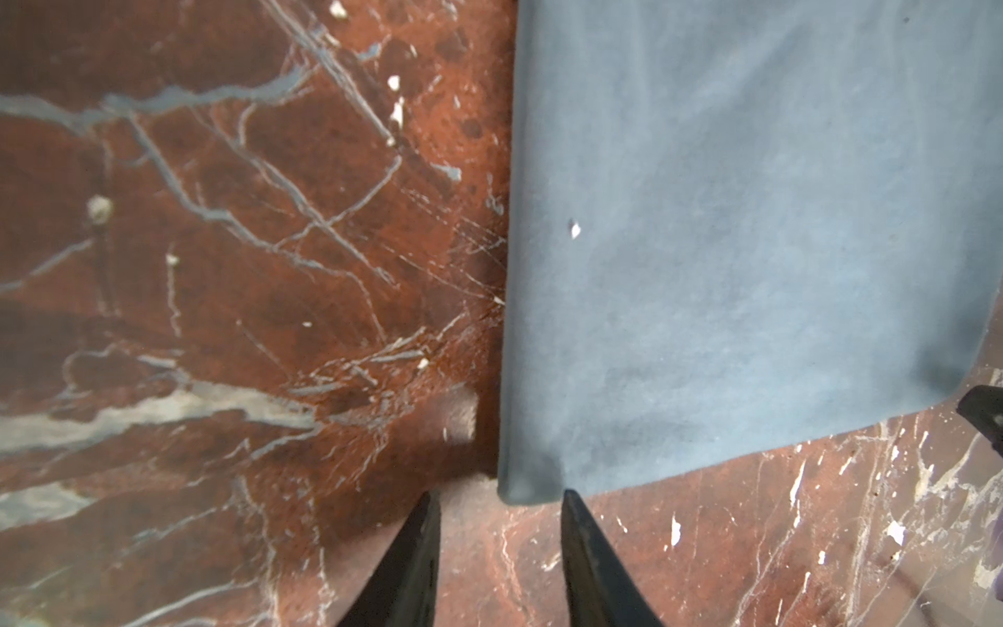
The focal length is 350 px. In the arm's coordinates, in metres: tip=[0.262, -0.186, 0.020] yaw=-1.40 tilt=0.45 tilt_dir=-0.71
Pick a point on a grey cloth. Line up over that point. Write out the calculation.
Grey cloth: pixel (764, 149)
Going straight down, the gripper lands at: (482, 485)
Gap right in the image: about 0.084 m
Gap up in the image: about 0.092 m
Image right, in the arm's axes = (cos(yaw), sin(yaw)) = (cos(-1.40), sin(-1.40)) = (0.170, -0.985)
Image up, in the arm's axes = (-sin(yaw), cos(yaw)) = (0.985, 0.170)
Move = gap right * image right + gap up * image up = 0.084 * (0.170, -0.985) + 0.092 * (0.985, 0.170) = (0.105, -0.067) m
Goal = tip + move = (0.262, -0.186) + (0.105, -0.067) = (0.367, -0.253) m
Distance to move = sqrt(0.105^2 + (-0.067)^2) = 0.125 m
Already lined up (within 0.02 m)? 0.125 >= 0.02, so no
